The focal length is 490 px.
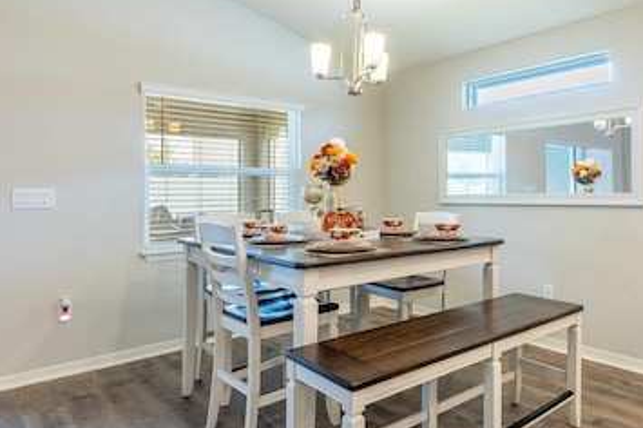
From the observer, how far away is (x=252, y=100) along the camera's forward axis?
416 cm

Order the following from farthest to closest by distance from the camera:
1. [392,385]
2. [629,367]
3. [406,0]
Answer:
[406,0], [629,367], [392,385]

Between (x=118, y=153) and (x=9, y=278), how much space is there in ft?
3.37

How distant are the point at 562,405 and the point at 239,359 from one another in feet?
7.00

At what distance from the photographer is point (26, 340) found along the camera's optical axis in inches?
131

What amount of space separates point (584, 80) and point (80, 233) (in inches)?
140

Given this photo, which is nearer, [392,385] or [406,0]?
[392,385]

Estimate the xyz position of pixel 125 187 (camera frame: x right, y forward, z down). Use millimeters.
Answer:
(-1324, 3677, -164)

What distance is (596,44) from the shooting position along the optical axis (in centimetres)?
313

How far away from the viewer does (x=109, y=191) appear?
3619 mm

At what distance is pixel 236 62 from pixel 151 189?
120 cm

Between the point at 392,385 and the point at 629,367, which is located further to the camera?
the point at 629,367

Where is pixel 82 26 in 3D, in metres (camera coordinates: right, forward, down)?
(-1.50, 3.54, -1.20)

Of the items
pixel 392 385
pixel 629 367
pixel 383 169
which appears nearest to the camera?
pixel 392 385

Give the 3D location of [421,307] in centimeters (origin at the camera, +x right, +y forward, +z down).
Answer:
(101, 468, 93)

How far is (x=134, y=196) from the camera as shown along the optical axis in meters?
3.71

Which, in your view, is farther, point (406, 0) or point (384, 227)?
point (406, 0)

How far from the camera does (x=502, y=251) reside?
147 inches

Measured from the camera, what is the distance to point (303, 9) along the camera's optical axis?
3.97 metres

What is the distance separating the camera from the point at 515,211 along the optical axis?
368 cm

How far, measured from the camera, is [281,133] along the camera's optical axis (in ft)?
14.7

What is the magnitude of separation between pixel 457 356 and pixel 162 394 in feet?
6.51

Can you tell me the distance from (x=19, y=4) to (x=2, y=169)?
1.00 m
